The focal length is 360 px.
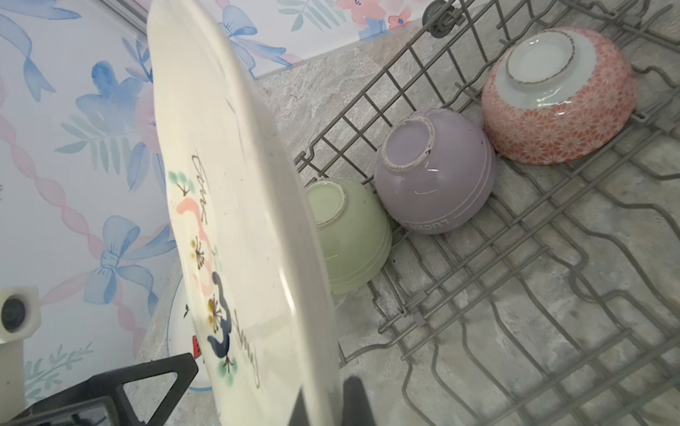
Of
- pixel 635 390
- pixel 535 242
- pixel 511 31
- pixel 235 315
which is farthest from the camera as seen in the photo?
pixel 511 31

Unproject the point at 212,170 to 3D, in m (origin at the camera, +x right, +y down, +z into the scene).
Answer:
(-0.053, -0.016, 0.144)

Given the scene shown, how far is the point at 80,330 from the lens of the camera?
58.2 centimetres

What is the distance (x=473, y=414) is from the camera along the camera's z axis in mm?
277

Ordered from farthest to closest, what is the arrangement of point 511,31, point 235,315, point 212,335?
point 511,31
point 212,335
point 235,315

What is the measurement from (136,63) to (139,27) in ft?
0.20

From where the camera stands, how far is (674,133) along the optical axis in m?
0.26

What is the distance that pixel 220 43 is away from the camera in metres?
0.09

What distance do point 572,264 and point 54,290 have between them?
2.244ft

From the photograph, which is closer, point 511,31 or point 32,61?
point 511,31

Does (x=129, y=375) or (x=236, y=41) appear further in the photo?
(x=236, y=41)

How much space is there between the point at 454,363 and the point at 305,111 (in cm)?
39.8

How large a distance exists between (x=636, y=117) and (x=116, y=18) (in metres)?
0.76

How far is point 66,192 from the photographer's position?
1.846 feet

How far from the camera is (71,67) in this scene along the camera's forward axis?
0.56 metres

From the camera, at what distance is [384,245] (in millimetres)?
340

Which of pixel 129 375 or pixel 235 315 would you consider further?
pixel 129 375

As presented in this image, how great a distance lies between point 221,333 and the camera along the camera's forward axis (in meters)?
0.18

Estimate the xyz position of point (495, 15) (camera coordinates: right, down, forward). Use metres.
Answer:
(0.176, -0.212, 0.401)

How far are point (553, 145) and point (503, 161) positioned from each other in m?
0.05

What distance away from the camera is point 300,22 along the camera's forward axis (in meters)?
0.56

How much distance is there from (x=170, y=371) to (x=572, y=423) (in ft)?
0.91

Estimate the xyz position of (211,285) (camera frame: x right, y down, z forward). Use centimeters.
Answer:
(-6.6, 3.4, 18.0)
